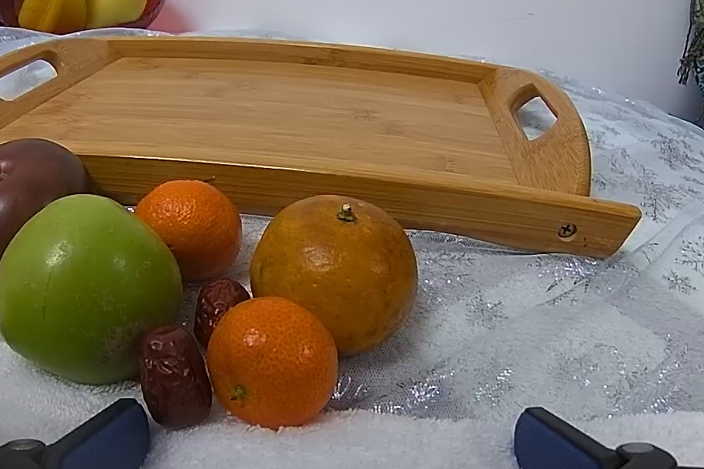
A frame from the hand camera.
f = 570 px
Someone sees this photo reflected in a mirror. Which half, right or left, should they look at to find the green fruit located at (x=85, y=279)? right
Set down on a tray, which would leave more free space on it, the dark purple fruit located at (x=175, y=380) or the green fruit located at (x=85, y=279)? the dark purple fruit
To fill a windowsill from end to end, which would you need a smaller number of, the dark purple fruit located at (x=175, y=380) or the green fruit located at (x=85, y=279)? the green fruit
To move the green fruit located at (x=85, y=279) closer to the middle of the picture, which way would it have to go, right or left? right
